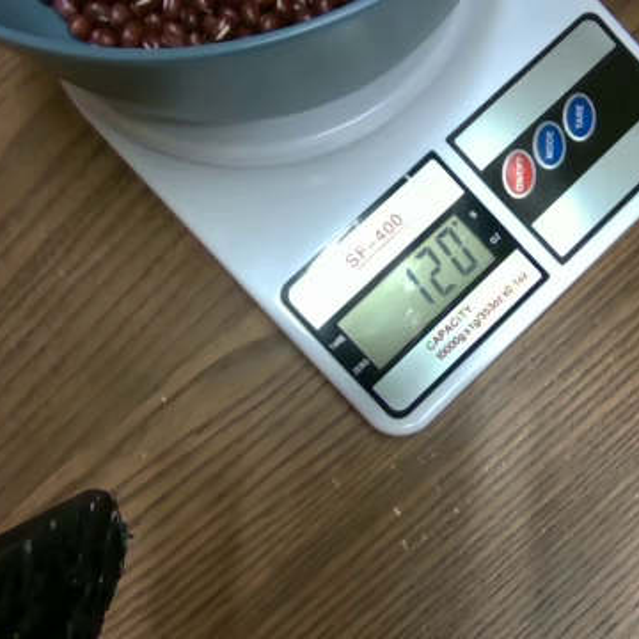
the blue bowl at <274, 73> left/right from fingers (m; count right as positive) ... -0.027
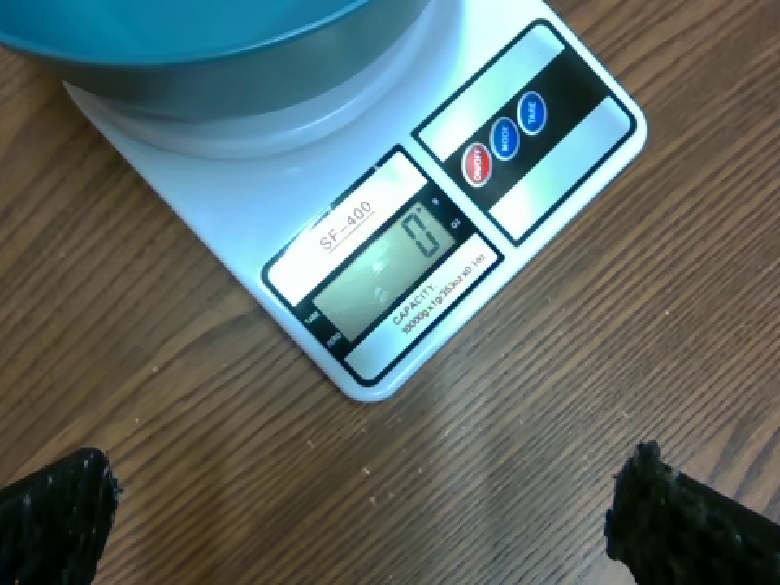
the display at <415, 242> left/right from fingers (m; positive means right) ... 0.015
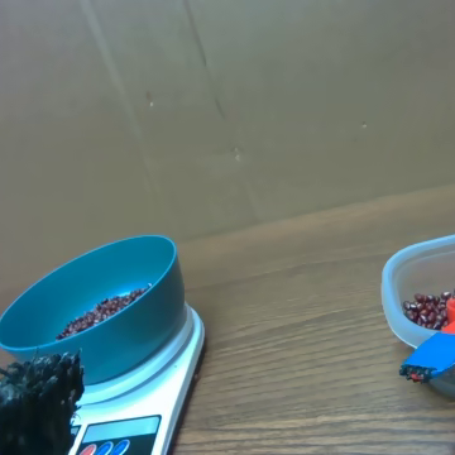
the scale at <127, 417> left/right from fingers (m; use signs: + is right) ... -0.125
